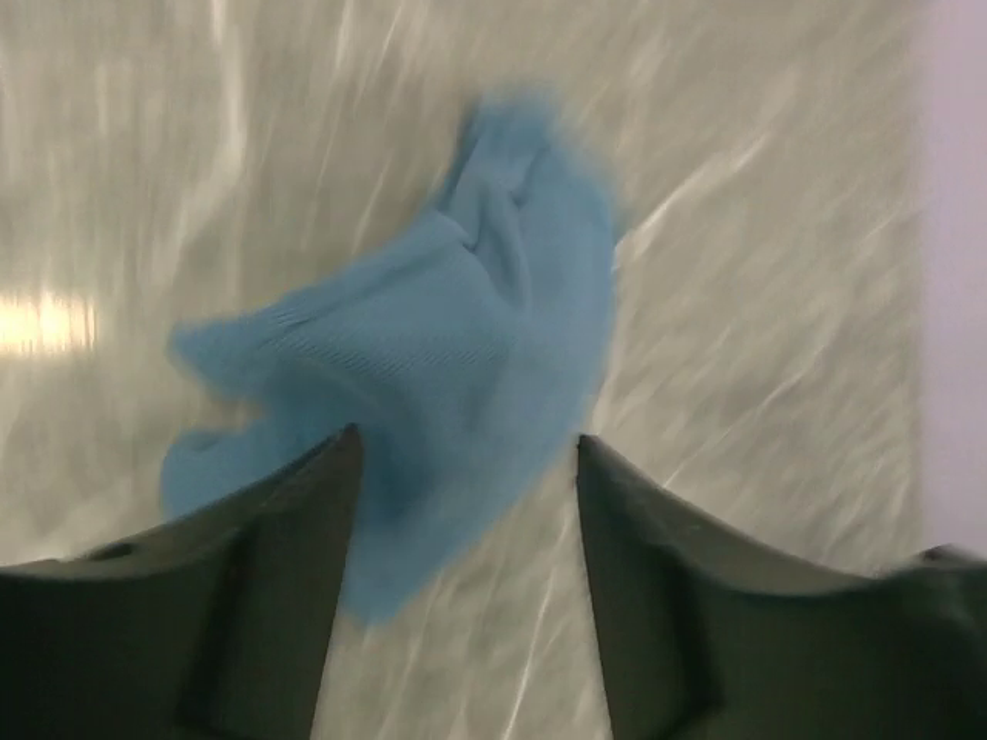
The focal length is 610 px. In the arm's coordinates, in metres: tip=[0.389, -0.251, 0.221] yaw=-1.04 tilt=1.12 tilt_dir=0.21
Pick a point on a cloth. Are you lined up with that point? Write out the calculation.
Cloth: at (457, 343)
Spot straight below the gripper: (281, 450)
Error right in the picture ≈ 0.094 m
Error up in the picture ≈ 0.064 m
Picture right, in the arm's axes = (cos(yaw), sin(yaw)) = (cos(-1.04), sin(-1.04)) = (0.506, -0.862)
Picture up, in the arm's axes = (-sin(yaw), cos(yaw)) = (0.862, 0.506)
Move = error right × picture right + error up × picture up = 0.094 × (0.506, -0.862) + 0.064 × (0.862, 0.506) = (0.103, -0.049) m
Target = tip + move = (0.389, -0.251) + (0.103, -0.049) = (0.492, -0.300) m
Length of the move = √(0.103² + (-0.049)²) = 0.114 m
Lined up (within 0.02 m)? 0.114 ≥ 0.02, so no
